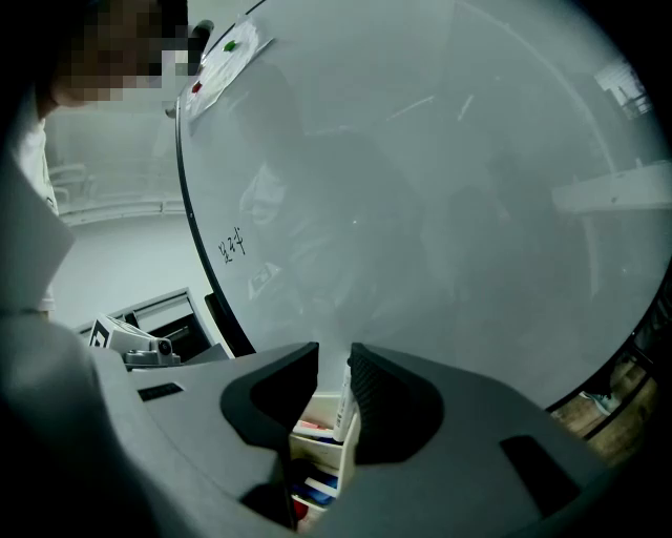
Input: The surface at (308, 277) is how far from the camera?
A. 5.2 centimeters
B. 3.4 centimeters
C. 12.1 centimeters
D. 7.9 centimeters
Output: C. 12.1 centimeters
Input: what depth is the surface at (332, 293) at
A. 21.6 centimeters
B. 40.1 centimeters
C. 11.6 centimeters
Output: C. 11.6 centimeters
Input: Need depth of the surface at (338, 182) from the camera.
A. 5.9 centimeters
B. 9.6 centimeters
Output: B. 9.6 centimeters
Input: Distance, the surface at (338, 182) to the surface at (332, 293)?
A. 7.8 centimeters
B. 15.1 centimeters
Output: A. 7.8 centimeters
